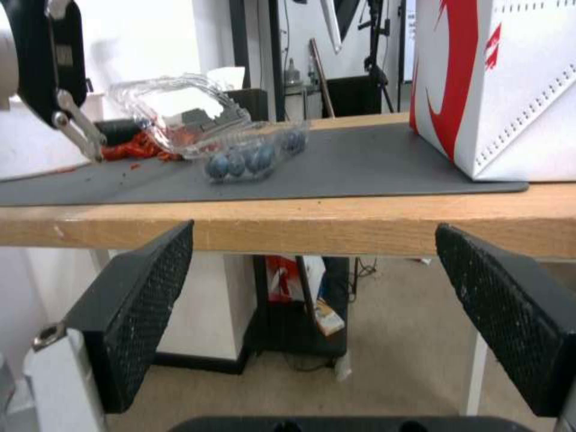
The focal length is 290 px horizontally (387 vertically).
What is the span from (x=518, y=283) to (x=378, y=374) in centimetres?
117.4

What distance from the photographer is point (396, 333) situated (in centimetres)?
129.9

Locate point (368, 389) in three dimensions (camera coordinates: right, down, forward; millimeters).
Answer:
(297, 468, 1081)

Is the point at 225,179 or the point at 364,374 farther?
the point at 364,374

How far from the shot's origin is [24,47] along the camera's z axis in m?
0.21

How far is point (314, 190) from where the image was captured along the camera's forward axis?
0.882 feet

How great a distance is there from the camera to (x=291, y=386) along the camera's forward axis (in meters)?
1.12

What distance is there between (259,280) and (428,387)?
0.71 m

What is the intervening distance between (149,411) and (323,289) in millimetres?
825

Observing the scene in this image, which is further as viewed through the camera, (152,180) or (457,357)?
(457,357)

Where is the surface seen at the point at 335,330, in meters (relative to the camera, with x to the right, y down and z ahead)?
(0.196, 0.340, 1.215)

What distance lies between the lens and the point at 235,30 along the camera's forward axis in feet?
3.17

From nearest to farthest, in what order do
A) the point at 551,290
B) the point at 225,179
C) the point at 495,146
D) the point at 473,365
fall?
the point at 551,290
the point at 495,146
the point at 225,179
the point at 473,365

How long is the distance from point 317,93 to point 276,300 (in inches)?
61.89

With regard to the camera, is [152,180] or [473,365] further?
[473,365]

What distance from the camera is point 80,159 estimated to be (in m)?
0.50

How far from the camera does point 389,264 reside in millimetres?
1781

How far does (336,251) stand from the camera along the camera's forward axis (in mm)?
216

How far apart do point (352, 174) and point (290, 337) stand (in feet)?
3.29

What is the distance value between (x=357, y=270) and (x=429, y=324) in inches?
16.90

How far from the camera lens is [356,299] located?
1.52m

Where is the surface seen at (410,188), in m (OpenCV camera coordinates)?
(0.104, -0.021, 0.248)

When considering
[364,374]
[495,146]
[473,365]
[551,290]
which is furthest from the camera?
[364,374]
